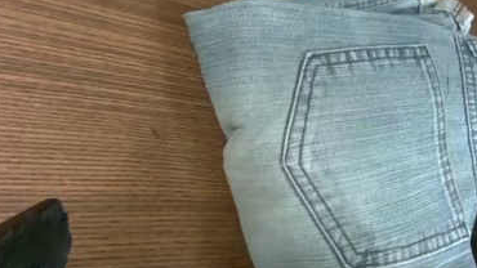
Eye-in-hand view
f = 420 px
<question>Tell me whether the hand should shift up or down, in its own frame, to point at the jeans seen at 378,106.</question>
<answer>down</answer>
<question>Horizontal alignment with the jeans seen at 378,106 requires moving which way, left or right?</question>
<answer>right</answer>
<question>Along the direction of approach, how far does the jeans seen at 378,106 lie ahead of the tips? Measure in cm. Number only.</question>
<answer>15.4</answer>
